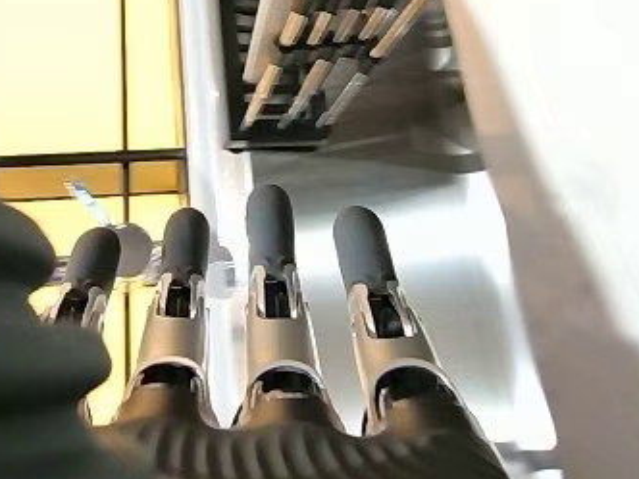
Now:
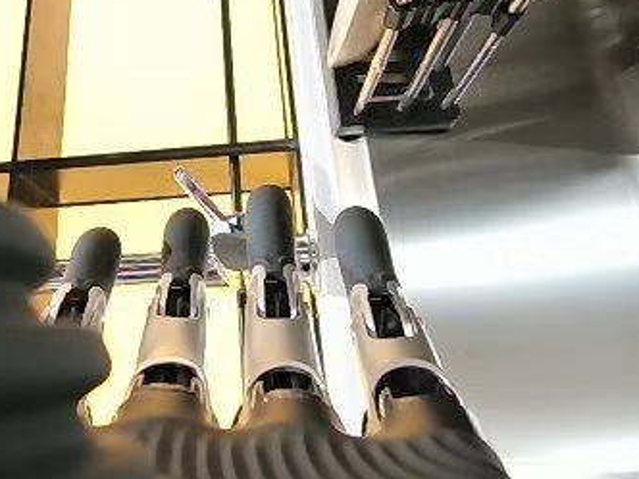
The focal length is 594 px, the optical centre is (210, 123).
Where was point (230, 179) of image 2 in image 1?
[119, 183]
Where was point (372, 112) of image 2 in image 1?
[257, 128]
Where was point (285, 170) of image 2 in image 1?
[173, 177]
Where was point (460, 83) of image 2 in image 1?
[331, 108]
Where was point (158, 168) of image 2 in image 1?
[49, 170]
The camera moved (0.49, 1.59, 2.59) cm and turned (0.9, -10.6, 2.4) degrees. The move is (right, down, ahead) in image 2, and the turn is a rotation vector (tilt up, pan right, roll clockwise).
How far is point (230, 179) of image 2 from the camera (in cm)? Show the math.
Same point in image 1: (119, 183)
Lens distortion: small
Corrected for the turn = (119, 183) rotated by (-0.9, 10.6, -2.4) degrees = (232, 193)
Disparity in y = 193 − 179 = 14 px
Pixels from centre = 193 − 123 = 70 px
Depth = (focal length × move down − pixels from centre × move ahead) ÷ disparity = (594 × 1.59 − 70 × 2.59) ÷ 14 = (944.46 − 181.3) ÷ 14 = 763.16 ÷ 14 = 54.5 cm
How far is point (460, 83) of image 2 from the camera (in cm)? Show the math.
Same point in image 1: (331, 108)
Lens distortion: small
Corrected for the turn = (331, 108) rotated by (-0.9, 10.6, -2.4) degrees = (451, 109)
Disparity in y = 109 − 83 = 26 px
Pixels from centre = 109 − 123 = -14 px
Depth = (focal length × move down − pixels from centre × move ahead) ÷ disparity = (594 × 1.59 − (-14) × 2.59) ÷ 26 = (944.46 − (-36.26)) ÷ 26 = 980.72 ÷ 26 = 37.7 cm
